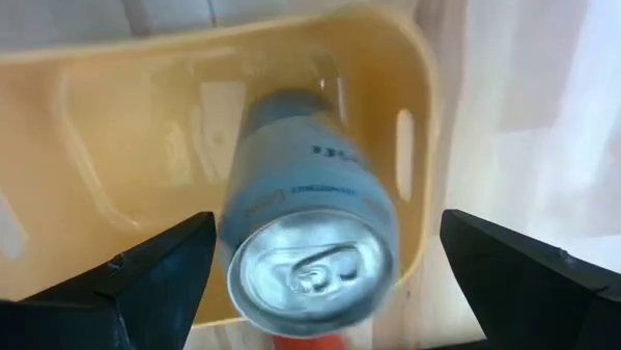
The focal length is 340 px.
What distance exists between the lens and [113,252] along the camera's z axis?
0.787 ft

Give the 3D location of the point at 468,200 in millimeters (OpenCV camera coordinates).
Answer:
(122, 20, 260)

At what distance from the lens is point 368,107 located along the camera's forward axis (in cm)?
19.4

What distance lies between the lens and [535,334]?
0.071 meters

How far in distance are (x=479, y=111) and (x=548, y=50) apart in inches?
2.08

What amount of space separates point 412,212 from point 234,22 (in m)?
0.138

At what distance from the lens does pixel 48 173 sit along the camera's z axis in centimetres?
21.3

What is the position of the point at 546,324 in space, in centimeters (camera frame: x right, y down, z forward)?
(4.8, 3.1, 6.9)

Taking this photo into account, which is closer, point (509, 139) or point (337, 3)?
point (337, 3)

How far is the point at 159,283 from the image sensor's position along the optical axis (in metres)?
0.071

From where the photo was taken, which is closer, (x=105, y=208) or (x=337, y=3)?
(x=337, y=3)

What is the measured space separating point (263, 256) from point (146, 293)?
0.129 ft

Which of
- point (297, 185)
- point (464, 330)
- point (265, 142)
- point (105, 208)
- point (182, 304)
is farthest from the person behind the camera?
point (464, 330)

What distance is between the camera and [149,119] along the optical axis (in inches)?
7.91

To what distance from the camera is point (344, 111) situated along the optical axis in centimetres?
20.8

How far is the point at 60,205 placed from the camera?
0.737 ft

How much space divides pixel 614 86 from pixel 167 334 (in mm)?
295

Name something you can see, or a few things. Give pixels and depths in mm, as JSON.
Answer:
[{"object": "silver can", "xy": [305, 227], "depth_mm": 98}]
